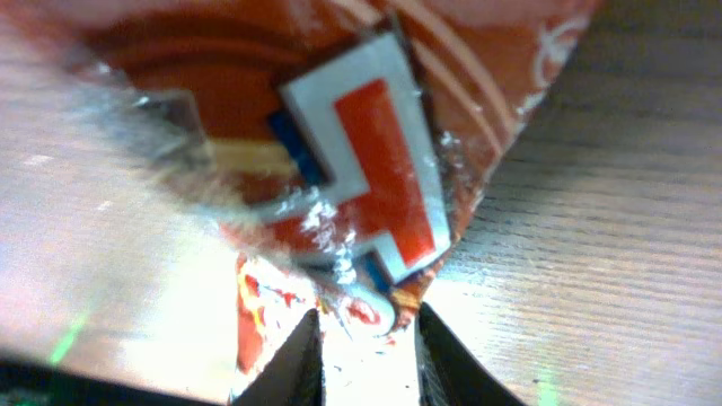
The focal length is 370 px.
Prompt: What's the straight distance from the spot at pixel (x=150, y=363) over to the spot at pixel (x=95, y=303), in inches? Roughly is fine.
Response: ~4 in

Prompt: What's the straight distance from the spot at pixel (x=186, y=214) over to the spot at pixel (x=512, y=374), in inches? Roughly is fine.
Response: ~5 in

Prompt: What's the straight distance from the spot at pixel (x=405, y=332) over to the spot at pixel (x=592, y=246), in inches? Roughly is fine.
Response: ~2 in

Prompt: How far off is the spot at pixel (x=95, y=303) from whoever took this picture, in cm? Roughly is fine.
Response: ~17 cm

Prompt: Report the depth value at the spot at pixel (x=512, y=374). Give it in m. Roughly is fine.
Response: ~0.15 m

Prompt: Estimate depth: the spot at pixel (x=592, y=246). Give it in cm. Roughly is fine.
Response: ~8 cm

